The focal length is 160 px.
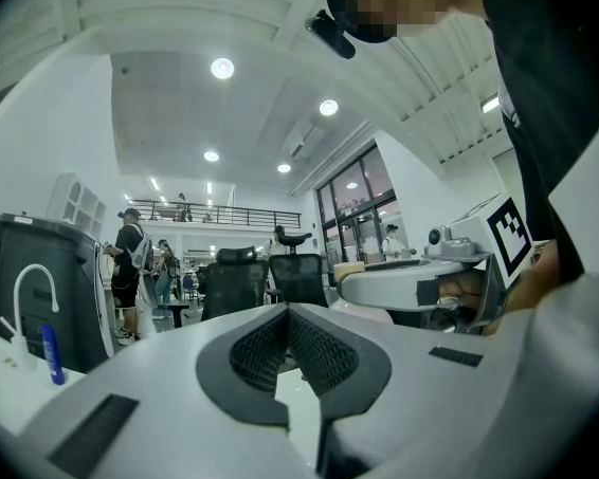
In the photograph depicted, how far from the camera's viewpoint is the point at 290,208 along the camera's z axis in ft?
24.96

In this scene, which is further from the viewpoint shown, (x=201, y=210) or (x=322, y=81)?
(x=201, y=210)

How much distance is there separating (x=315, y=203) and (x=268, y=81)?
4.93 meters

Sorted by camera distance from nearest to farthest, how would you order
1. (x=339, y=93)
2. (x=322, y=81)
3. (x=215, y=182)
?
(x=322, y=81) → (x=339, y=93) → (x=215, y=182)

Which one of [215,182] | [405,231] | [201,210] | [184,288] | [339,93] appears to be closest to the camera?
[339,93]

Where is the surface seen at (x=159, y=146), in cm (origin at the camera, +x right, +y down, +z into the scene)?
(-518.2, -343.0, 404.8)

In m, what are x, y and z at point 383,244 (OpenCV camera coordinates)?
(1.789, 0.128, 3.218)

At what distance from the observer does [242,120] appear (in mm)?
4151

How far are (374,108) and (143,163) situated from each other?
807.4 centimetres

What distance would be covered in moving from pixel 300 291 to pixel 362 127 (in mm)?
5087

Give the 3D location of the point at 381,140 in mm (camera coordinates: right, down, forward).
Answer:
(2458, -2859, 3924)

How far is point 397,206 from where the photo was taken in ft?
13.40

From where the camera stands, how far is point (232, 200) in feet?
21.80

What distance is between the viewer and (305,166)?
672.5cm

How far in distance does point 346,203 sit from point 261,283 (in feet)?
17.38

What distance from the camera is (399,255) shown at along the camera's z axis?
9.713 feet

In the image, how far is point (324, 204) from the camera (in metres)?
6.85

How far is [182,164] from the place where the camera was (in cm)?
517.5

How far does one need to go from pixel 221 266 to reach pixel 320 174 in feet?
19.65

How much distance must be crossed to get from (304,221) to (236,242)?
10.743 feet

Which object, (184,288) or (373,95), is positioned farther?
(184,288)

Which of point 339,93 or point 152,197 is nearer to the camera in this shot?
point 339,93

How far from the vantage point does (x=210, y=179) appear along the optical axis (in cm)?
633.6
